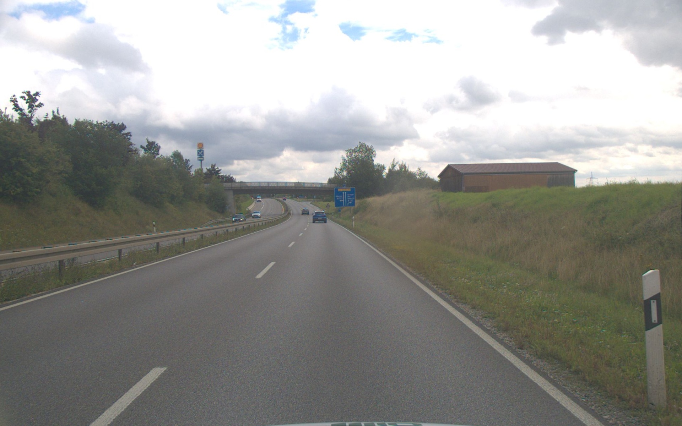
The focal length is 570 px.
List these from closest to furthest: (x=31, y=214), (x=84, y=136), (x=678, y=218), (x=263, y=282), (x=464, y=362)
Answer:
1. (x=464, y=362)
2. (x=263, y=282)
3. (x=678, y=218)
4. (x=31, y=214)
5. (x=84, y=136)

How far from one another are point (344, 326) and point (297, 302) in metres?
2.13

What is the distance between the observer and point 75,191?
56.2 metres

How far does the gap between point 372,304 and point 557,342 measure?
3.45 m

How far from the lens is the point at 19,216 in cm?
4007

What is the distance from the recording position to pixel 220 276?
1385cm

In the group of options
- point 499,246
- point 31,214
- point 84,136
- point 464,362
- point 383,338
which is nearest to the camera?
point 464,362

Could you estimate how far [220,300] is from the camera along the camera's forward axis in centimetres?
1004

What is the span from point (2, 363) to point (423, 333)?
15.5 ft

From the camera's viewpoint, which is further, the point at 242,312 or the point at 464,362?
the point at 242,312

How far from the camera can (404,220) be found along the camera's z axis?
50.0 metres

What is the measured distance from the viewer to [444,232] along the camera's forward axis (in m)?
30.0

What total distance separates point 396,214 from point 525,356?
168ft

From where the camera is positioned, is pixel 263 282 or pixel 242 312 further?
pixel 263 282

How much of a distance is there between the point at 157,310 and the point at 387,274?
6.40m

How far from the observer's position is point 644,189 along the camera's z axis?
17283mm

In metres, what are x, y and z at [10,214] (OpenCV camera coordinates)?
(-23.04, 0.32, 39.35)

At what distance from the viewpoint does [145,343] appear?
662 centimetres

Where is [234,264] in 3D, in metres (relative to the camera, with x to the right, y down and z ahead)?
(-3.31, 1.55, 17.04)

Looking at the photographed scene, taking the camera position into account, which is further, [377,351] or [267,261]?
[267,261]

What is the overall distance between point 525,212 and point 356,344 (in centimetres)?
1835

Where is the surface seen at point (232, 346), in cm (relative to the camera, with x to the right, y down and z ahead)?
(-127, 146, 642)

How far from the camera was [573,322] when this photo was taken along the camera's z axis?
8287mm
